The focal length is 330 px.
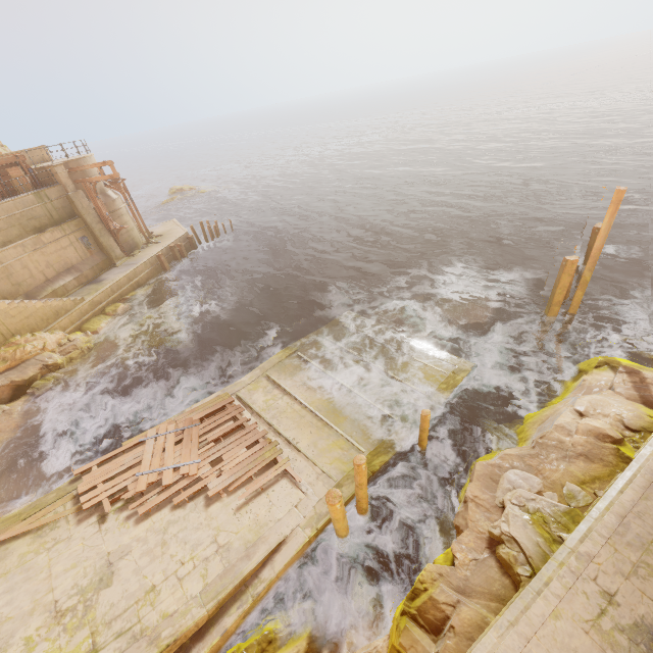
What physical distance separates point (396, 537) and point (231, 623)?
4.53 metres

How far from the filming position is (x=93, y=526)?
887 centimetres

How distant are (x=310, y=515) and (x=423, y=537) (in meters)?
3.17

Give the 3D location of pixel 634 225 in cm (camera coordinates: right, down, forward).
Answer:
(2023, -661, 2147)

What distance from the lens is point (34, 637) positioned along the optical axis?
6832 millimetres

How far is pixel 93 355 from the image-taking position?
17969 millimetres

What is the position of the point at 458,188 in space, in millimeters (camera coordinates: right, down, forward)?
(13797, -14437, 34094)

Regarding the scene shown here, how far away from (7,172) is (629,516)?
31.7m

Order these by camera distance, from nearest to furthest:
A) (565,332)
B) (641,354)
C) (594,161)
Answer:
(641,354), (565,332), (594,161)

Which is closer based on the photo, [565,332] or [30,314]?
[565,332]

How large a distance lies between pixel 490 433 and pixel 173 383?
13815mm

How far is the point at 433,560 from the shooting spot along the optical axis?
795 cm

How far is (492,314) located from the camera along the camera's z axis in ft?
51.5

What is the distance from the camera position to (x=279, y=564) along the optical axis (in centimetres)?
800

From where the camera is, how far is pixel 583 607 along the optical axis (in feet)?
15.5

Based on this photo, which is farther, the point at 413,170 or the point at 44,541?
the point at 413,170

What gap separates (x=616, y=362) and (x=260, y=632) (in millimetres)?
13067

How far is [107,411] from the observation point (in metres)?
14.9

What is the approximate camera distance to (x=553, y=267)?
19.0 metres

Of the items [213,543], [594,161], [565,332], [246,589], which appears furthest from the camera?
[594,161]

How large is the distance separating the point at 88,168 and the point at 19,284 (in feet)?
28.4

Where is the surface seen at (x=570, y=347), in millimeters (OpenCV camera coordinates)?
(10379, 888, 13867)

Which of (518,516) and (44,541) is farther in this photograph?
(44,541)
